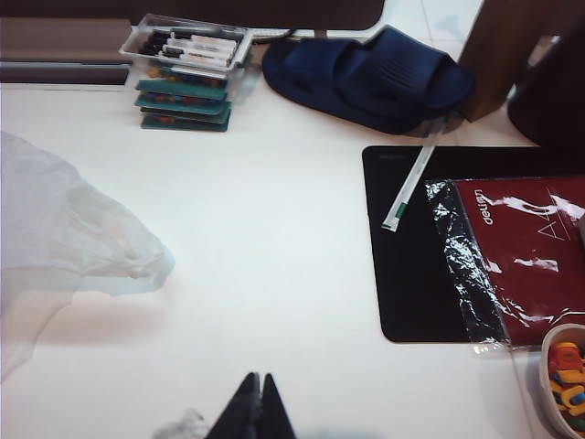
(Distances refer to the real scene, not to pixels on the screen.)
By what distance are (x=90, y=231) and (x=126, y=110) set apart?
0.299 metres

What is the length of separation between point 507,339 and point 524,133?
33.3 cm

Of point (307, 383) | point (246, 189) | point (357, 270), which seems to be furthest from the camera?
point (246, 189)

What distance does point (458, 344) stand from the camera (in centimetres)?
45.0

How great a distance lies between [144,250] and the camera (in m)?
0.440

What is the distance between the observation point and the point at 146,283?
485mm

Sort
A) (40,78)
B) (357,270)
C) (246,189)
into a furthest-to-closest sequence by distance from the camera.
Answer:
(40,78), (246,189), (357,270)

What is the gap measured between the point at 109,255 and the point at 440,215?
1.286 feet

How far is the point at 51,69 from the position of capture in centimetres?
70.2

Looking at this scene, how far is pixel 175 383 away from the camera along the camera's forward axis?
42.4 cm

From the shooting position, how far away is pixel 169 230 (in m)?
0.526

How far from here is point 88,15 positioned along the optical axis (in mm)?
701

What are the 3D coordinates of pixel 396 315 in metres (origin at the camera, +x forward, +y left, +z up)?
(0.464, -0.110, -0.109)

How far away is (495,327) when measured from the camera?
456 millimetres

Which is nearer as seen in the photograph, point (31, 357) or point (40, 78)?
point (31, 357)

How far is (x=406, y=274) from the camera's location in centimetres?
49.2

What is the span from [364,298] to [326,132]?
0.269 metres

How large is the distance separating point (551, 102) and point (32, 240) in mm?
661

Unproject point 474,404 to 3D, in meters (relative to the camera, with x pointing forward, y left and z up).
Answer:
(0.416, -0.177, -0.186)

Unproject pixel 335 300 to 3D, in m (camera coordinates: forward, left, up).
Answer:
(0.476, -0.044, -0.094)

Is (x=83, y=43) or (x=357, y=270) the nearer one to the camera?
(x=357, y=270)

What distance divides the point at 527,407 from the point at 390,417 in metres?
0.139

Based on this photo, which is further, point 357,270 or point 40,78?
point 40,78
